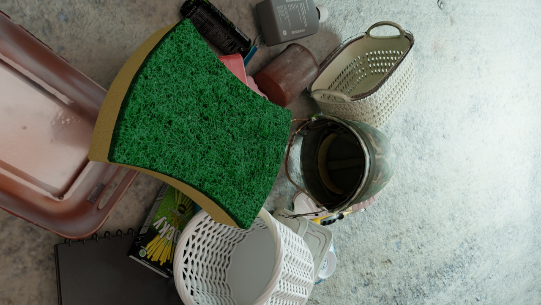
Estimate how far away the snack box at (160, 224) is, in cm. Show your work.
Opposite edges: (185, 194), (148, 267)
Real span across the view ≈ 14.0 cm
Span in the image = √((185 - 148)² + (267 - 194)²) = 82 px
Focal length ≈ 390 px
Distance from the camera = focal length × real span / span in the image = 390 × 14.0 / 82 = 66.6 cm
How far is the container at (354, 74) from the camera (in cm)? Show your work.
Opposite edges: (397, 23), (334, 116)
Real span across the view ≈ 24.6 cm
Span in the image = √((397 - 334)² + (116 - 23)²) = 112 px
Distance from the camera = focal length × real span / span in the image = 390 × 24.6 / 112 = 85.7 cm
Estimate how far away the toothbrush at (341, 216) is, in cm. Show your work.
Opposite edges: (311, 220), (365, 208)
Real span across the view ≈ 13.5 cm
Span in the image = √((365 - 311)² + (220 - 208)²) = 55 px
Distance from the camera = focal length × real span / span in the image = 390 × 13.5 / 55 = 95.7 cm
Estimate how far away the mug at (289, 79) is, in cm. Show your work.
Opposite edges: (264, 94), (311, 53)
Real span across the view ≈ 12.8 cm
Span in the image = √((311 - 264)² + (94 - 53)²) = 62 px
Distance from the camera = focal length × real span / span in the image = 390 × 12.8 / 62 = 80.5 cm
